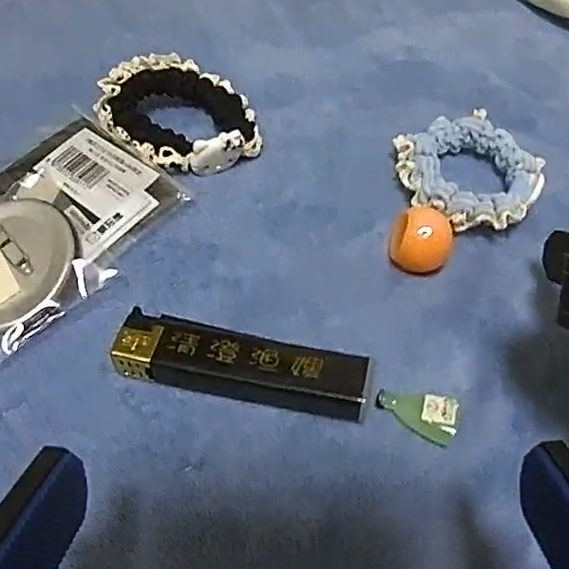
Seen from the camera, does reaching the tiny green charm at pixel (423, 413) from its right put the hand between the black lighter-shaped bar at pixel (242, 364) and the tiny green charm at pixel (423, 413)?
no
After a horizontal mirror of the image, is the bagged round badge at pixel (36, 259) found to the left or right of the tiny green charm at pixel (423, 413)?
right
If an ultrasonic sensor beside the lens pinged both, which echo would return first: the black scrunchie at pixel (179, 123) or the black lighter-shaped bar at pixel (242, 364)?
the black lighter-shaped bar
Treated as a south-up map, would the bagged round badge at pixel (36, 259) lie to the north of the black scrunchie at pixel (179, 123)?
yes
